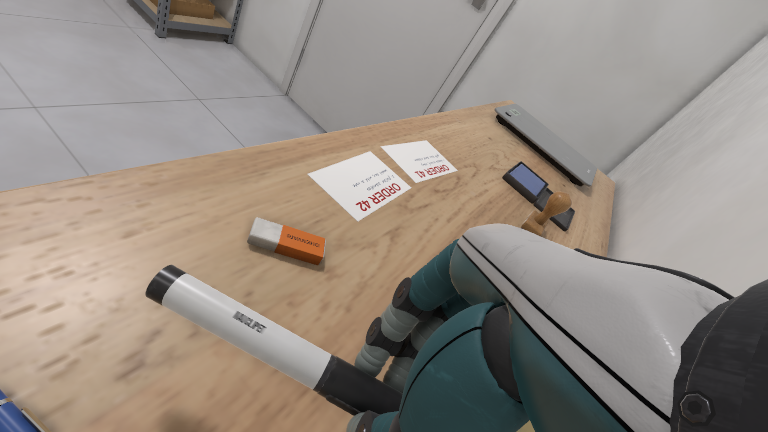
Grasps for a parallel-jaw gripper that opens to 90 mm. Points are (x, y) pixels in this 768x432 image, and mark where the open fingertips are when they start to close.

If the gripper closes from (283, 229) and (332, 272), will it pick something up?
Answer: No

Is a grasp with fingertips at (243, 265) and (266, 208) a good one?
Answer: Yes

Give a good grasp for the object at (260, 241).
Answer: [[260, 211], [322, 284]]

